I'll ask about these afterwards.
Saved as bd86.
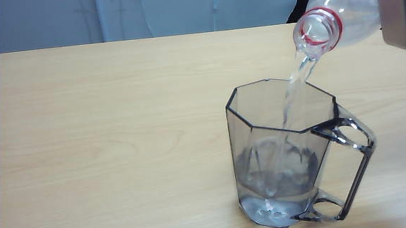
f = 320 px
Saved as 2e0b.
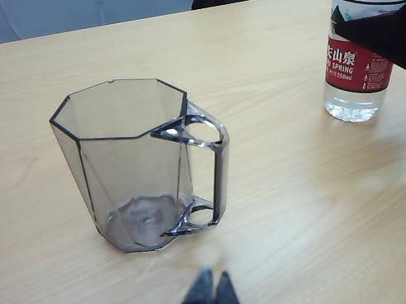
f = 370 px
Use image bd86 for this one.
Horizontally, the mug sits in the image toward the right.
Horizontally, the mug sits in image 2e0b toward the left.
